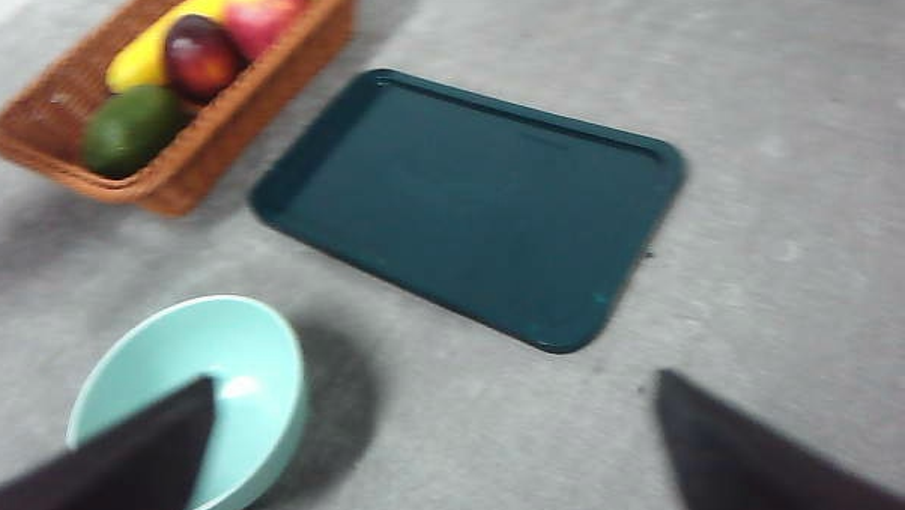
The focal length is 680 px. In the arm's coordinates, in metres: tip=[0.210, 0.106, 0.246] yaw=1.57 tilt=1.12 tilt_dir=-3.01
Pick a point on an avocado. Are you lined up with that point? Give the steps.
Avocado: at (128, 128)
Spot straight below the gripper: below the picture
Error right in the picture ≈ -0.263 m
Error up in the picture ≈ 0.314 m
Picture right, in the arm's axes = (cos(yaw), sin(yaw)) = (cos(1.57), sin(1.57)) = (0.001, 1.000)
Picture up, in the arm's axes = (-sin(yaw), cos(yaw)) = (-1.000, 0.001)
Move = error right * picture right + error up * picture up = -0.263 * (0.001, 1.000) + 0.314 * (-1.000, 0.001) = (-0.314, -0.263) m
Goal = tip + move = (0.210, 0.106) + (-0.314, -0.263) = (-0.104, -0.157) m
Length of the move = sqrt((-0.314)^2 + (-0.263)^2) = 0.410 m
Lined up (within 0.02 m)? 0.410 >= 0.02, so no
